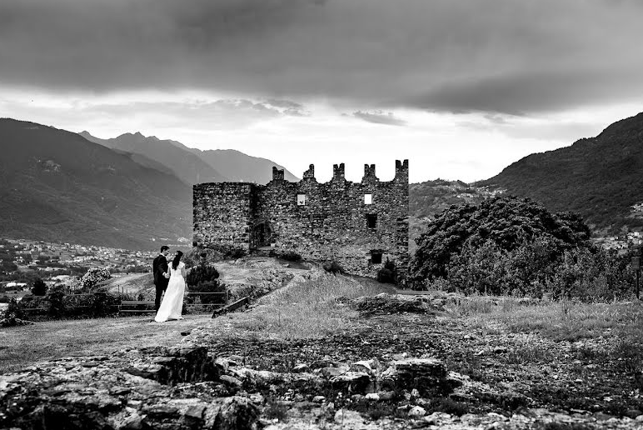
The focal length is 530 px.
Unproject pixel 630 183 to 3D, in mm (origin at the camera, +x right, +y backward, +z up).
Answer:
(41108, -71348, 4156)

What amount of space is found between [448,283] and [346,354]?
16.1m

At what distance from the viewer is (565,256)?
74.2 ft

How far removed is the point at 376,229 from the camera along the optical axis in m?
39.3

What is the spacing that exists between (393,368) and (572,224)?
33.3 meters

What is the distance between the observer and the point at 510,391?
23.8ft

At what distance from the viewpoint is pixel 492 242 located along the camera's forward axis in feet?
96.2

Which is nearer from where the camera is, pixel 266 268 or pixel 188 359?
pixel 188 359

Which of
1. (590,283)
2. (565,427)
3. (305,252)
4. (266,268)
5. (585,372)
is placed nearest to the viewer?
(565,427)

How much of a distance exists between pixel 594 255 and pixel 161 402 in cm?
2551

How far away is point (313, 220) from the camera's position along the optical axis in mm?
39623

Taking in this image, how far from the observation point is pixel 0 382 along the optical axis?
6.40 m

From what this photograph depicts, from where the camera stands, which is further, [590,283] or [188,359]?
[590,283]

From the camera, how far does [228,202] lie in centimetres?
3902

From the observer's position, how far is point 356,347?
10269 mm

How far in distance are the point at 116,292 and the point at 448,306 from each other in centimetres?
1631

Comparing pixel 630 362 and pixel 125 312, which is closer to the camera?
pixel 630 362

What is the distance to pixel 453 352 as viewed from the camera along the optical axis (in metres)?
9.68

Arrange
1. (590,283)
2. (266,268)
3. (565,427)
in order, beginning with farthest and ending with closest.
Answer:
1. (266,268)
2. (590,283)
3. (565,427)

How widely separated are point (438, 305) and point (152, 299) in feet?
38.8

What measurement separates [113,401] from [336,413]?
2702 millimetres

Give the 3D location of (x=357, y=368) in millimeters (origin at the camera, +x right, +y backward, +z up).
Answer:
(546, -8064, -2324)

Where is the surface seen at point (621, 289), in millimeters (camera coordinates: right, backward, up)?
(11039, -19706, -2743)
